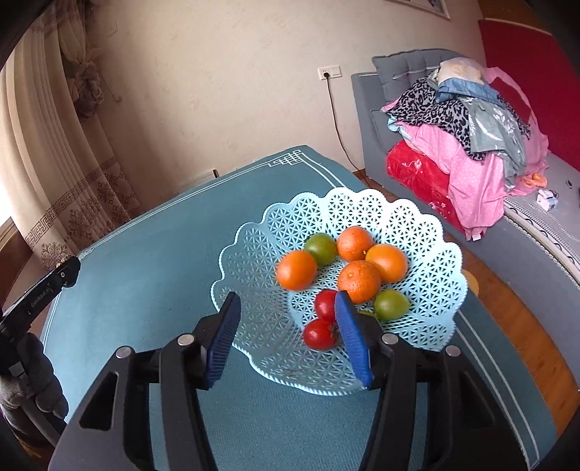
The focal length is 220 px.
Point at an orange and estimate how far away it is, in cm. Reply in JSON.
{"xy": [296, 270], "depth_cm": 20.5}
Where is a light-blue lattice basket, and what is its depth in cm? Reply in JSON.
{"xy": [297, 221], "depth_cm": 25.8}
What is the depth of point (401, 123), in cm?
113.9
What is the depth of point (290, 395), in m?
0.15
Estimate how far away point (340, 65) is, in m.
1.19
